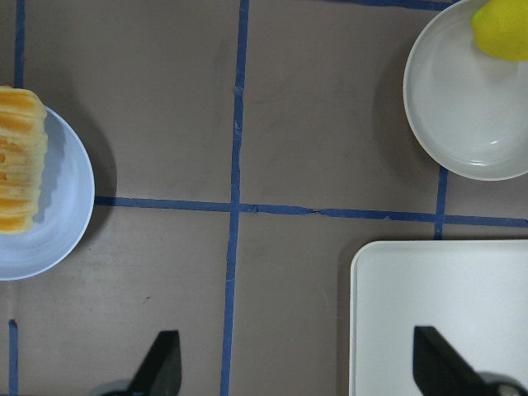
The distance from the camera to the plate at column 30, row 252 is 43.0 centimeters.
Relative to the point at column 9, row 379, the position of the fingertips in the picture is higher.
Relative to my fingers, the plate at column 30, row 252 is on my left.
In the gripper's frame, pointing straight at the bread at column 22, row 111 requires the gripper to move up.
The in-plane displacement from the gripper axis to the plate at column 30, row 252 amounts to 28.0 centimeters to the left and 2.8 centimeters down.
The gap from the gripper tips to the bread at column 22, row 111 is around 36.2 centimeters.
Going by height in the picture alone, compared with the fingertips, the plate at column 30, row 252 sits higher.
